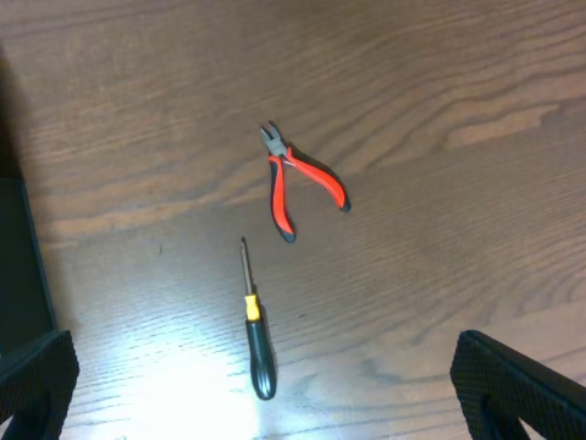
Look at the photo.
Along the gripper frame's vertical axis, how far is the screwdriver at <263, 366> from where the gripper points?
20.7 centimeters down

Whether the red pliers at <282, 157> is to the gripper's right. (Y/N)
Y

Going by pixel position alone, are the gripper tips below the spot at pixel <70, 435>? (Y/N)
N

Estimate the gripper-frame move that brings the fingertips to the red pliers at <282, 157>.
1.8 centimeters right, then 3.0 centimeters down, then 28.6 centimeters forward

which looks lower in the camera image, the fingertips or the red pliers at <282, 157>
the fingertips

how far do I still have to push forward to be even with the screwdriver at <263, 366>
20.7 centimeters

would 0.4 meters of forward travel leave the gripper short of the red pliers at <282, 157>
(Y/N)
N

